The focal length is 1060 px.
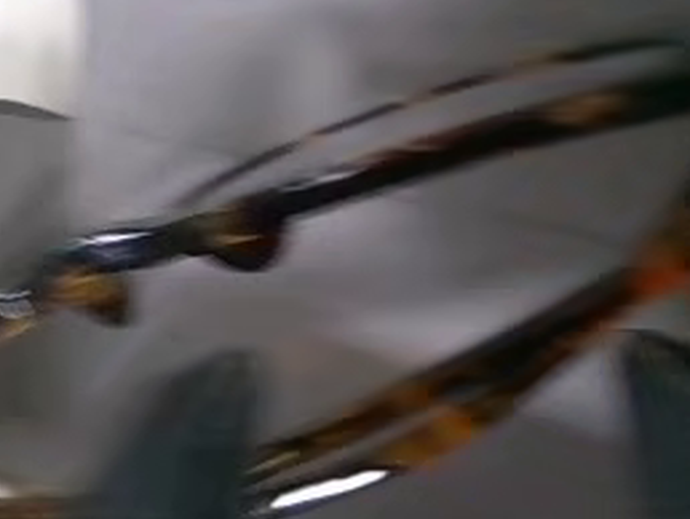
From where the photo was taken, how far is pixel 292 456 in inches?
3.77

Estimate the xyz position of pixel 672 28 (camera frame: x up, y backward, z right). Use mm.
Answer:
(22, -102, 31)

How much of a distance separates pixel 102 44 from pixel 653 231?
0.098m

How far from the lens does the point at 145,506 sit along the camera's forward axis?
0.235 feet

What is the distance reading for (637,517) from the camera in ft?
0.302

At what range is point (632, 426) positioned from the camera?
88 millimetres

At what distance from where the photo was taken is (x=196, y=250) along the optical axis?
11.4 cm

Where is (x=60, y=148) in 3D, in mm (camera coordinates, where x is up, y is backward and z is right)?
(18, -166, -45)

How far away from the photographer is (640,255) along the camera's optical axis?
0.299ft

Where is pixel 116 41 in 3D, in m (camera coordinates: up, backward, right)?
(0.033, -0.158, -0.034)

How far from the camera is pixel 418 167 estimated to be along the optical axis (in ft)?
0.340

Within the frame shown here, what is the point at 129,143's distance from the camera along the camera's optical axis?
0.153 metres

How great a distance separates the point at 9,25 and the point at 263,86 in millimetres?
68

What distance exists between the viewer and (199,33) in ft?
0.474
